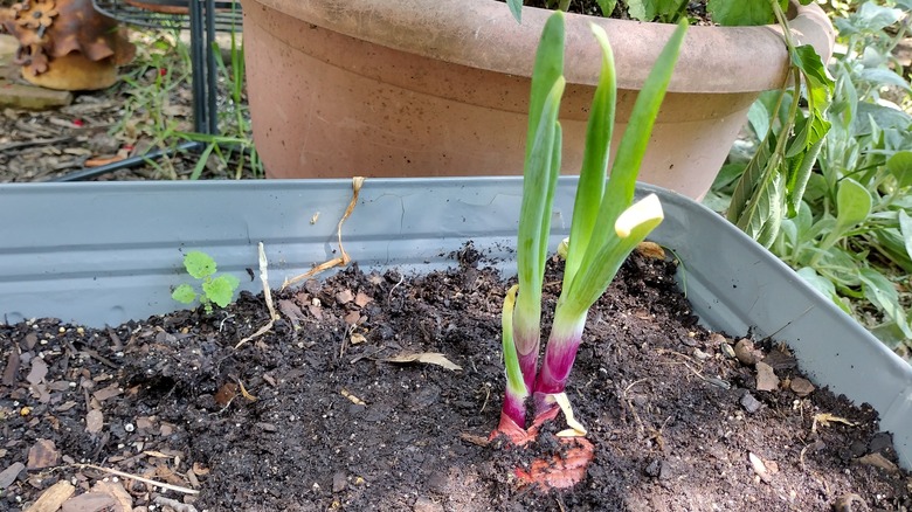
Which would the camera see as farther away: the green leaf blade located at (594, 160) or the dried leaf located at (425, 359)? The dried leaf
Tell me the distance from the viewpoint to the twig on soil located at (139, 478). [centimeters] 56.1 cm
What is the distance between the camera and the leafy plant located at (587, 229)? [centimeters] 52.8 cm
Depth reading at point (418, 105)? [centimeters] 70.1 cm
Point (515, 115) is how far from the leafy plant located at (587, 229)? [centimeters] 18.6 cm
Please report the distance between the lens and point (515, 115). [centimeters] 69.4 cm
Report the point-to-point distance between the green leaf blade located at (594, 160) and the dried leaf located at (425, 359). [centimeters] 18.3 cm
